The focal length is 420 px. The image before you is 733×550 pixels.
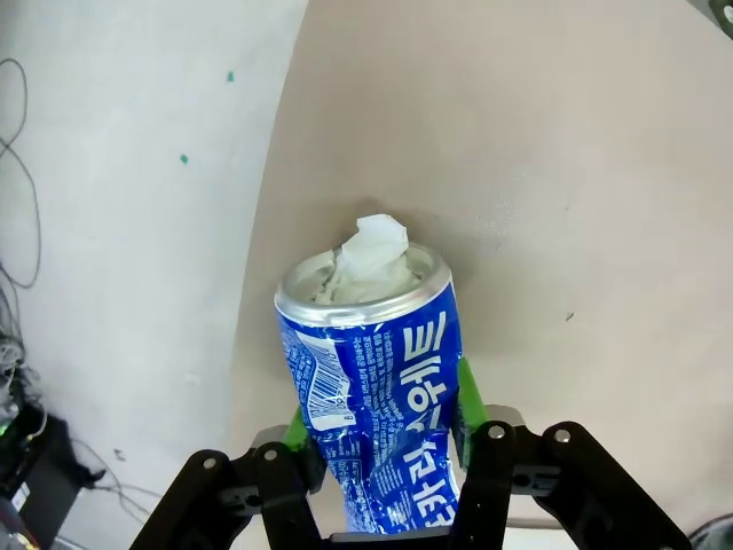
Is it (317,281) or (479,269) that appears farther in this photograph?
(479,269)

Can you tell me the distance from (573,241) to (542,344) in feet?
0.152

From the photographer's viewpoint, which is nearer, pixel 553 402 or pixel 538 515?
pixel 553 402

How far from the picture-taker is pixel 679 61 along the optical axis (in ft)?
0.372

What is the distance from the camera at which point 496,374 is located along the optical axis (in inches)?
6.74

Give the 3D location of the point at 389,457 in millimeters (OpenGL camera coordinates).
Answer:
(7, -53, -116)

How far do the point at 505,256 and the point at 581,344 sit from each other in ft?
0.192

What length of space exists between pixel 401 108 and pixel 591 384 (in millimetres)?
150

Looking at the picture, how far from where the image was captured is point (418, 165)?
13.6 centimetres

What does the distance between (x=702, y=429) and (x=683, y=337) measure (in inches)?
3.74

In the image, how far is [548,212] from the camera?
14.2 centimetres

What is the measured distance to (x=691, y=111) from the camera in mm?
121

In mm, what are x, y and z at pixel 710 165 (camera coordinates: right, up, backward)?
(147, 50, -129)

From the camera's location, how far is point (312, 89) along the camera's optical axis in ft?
0.411

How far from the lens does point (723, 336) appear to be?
0.539ft

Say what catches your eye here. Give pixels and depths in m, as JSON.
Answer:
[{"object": "blue-and-white can", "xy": [373, 385], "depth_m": 0.108}]

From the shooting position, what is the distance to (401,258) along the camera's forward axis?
0.404 ft

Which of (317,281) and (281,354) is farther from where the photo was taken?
(281,354)
